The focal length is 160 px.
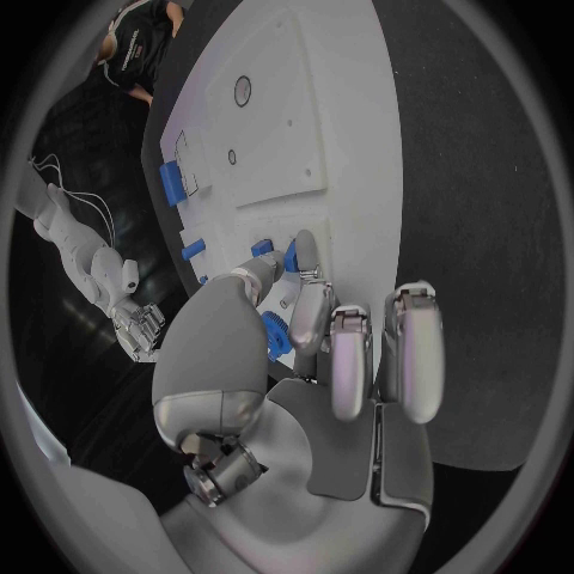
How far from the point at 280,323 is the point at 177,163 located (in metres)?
0.263

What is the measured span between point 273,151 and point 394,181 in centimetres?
8.6

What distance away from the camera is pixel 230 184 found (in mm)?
150

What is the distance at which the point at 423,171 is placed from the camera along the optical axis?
0.064 m

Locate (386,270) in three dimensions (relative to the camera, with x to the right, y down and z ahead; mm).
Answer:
(70, -10, 105)

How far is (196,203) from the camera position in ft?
0.744

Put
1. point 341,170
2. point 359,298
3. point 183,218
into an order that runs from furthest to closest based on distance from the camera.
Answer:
point 183,218, point 359,298, point 341,170

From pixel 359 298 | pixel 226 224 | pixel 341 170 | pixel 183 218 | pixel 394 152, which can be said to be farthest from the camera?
pixel 183 218

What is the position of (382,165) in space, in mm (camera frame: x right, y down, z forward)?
(55, -59, 77)

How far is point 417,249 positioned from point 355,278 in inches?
2.01

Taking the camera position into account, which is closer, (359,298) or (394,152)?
(394,152)

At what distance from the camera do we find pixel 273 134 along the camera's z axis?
100mm

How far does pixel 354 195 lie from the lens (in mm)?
96

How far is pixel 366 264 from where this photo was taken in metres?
0.113

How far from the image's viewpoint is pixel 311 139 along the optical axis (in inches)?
3.47

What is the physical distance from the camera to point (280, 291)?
0.614 feet

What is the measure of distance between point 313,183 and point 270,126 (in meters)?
0.050

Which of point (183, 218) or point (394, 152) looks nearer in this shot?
point (394, 152)

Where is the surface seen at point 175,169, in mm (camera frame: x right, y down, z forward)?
(-189, -158, 203)

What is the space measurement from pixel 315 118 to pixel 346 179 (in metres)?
0.038

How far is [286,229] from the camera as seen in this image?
0.132m

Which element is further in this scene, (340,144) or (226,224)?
(226,224)

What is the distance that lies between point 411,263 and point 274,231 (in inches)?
4.39
